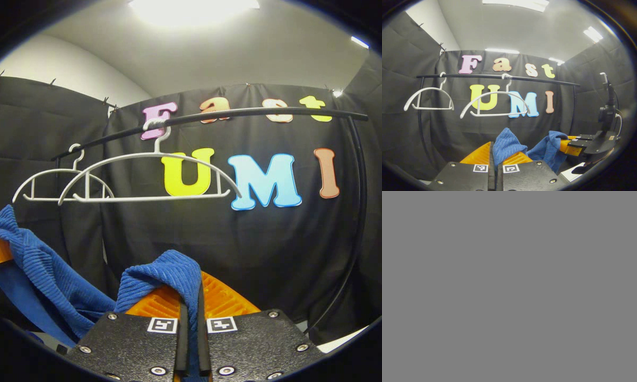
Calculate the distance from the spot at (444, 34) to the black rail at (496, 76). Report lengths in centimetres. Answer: Around 210.5 centimetres, point to point.
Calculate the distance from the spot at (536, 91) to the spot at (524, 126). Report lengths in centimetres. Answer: Around 44.0 centimetres, point to point.
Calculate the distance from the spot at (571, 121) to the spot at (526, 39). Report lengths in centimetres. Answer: Around 233.2 centimetres, point to point.
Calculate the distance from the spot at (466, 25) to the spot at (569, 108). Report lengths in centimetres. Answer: Around 271.9 centimetres, point to point.
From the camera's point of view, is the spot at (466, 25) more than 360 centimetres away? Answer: No
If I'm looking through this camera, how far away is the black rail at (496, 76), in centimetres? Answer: I'd say 40.2 centimetres.
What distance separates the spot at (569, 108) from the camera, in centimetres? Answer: Its depth is about 91.6 centimetres.
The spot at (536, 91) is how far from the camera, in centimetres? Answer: Maybe 100.2 centimetres.
